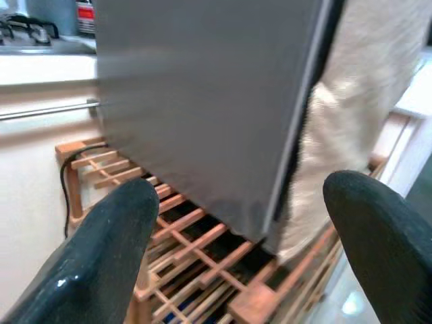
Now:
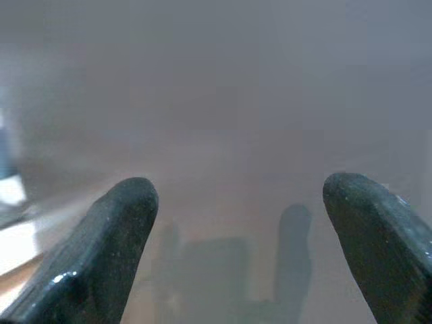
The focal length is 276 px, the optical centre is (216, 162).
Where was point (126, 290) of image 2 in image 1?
on the gripper
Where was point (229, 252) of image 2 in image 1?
[218, 52]
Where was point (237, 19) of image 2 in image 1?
out of view
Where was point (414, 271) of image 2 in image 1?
on the gripper
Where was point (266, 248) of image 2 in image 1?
[240, 47]
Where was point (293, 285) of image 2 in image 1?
[248, 72]
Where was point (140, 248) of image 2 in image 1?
on the gripper
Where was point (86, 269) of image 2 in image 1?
on the gripper
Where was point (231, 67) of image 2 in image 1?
out of view
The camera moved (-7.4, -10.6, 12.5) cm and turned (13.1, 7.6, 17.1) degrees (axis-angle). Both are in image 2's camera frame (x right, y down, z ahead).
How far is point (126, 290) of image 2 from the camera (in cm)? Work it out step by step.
Same point in image 1: it moves with the camera, so can't triangulate
Estimated depth ≈ 7.6 cm
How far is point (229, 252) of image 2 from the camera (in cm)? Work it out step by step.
Same point in image 1: (218, 52)
Lens distortion: small
Without the rotation = (218, 52) rotated by (-13.1, -7.6, -17.1) degrees = (161, 128)
Parallax in y = 128 - 252 = -124 px
Pixels from centre = 128 - 162 = -34 px
Depth = (focal length × move down - pixels from centre × move ahead) / parallax = (276 × (-10.6) - (-34) × 12.5) / (-124) = (-2925.6 - (-425)) / (-124) = -2500.6 / (-124) = 20.2 cm
